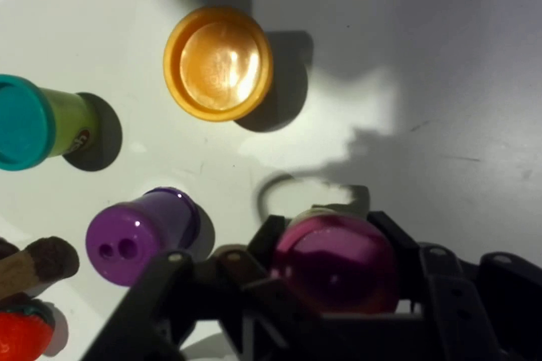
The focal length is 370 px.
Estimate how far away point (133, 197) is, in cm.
24.8
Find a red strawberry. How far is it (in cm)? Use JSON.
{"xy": [13, 340], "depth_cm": 24.8}
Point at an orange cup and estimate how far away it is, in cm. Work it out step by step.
Location: (217, 60)
Edges: (163, 64), (272, 64)
Size in pixels = 272 - 163 = 109 px
Real size ≈ 5.0 cm
Distance = focal length * real size / size in pixels = 370 * 5.0 / 109 = 17.0 cm
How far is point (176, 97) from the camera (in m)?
0.171
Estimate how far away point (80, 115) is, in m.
0.222
